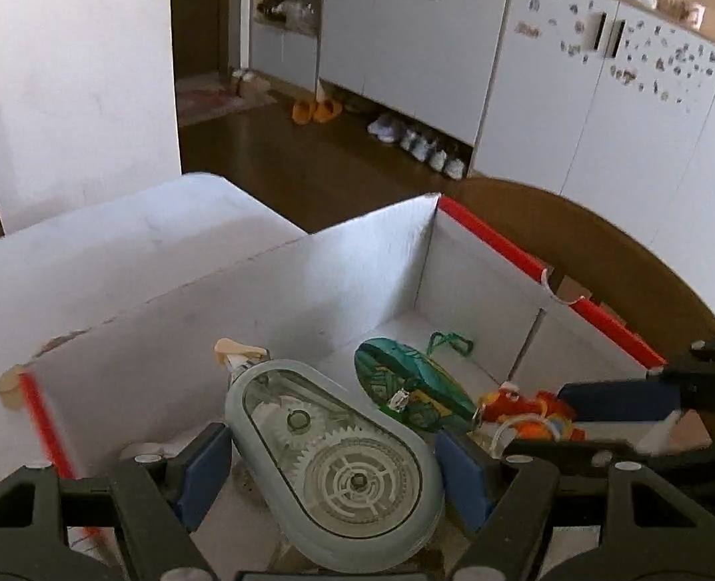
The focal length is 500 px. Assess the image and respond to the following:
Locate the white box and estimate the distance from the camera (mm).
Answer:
(378, 269), 340 mm

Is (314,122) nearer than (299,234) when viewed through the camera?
No

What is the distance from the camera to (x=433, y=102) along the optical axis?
6.662 ft

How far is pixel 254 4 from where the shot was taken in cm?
256.6

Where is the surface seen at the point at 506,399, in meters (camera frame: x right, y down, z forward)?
(0.061, 0.044, 0.193)

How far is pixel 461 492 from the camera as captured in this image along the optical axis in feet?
0.383

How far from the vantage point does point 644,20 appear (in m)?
1.261

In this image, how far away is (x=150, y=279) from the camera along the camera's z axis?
15.62 inches

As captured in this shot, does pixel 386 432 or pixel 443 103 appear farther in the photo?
pixel 443 103

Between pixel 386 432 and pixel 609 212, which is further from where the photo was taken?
pixel 609 212

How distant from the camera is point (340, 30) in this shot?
2203mm

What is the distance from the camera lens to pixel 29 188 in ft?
3.285

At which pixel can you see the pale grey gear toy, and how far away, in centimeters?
(331,462), 13.6 centimeters

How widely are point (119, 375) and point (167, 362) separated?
0.029 meters

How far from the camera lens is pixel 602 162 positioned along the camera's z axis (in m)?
1.600

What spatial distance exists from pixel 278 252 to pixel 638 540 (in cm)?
23.2

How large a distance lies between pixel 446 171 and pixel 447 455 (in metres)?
2.100

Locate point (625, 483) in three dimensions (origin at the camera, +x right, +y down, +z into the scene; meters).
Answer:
(0.052, 0.036, 0.081)

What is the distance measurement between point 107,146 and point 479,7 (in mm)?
1423
